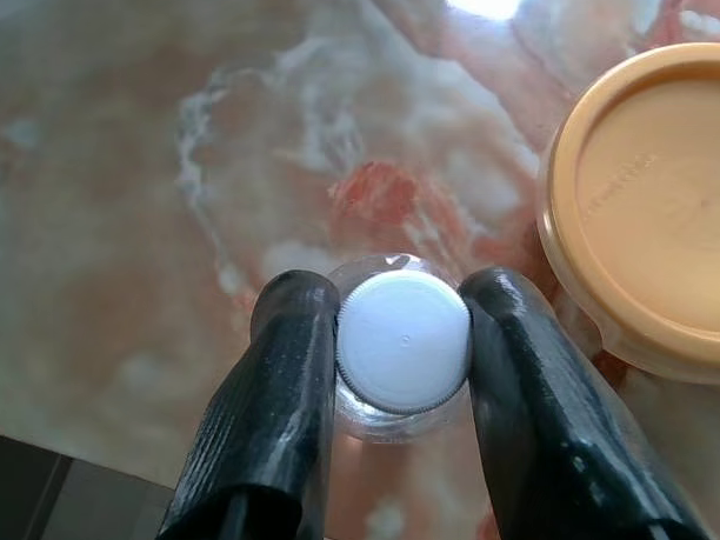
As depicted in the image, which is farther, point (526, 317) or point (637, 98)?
point (637, 98)

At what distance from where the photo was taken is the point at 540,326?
0.247ft

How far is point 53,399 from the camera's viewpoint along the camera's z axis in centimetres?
22.0

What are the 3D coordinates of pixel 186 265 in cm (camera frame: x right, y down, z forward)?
(-8.3, -0.2, 23.0)

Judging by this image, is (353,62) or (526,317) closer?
(526,317)

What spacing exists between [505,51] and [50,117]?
24.0cm

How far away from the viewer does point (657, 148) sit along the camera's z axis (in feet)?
0.57

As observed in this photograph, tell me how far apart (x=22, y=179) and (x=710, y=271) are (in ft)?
1.01

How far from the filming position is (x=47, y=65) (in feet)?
0.84

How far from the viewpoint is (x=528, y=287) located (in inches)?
3.63

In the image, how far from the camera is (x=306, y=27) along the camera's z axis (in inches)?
10.03

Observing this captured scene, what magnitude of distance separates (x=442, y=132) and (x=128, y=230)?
0.532 ft

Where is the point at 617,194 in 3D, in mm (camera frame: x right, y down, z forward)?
(93, -27, 171)

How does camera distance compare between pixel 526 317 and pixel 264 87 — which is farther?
pixel 264 87

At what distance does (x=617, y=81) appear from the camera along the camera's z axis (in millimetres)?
173

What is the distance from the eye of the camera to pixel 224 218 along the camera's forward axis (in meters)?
0.23

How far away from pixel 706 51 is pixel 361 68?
0.487ft

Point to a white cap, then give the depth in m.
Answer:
[404,340], 0.089 m
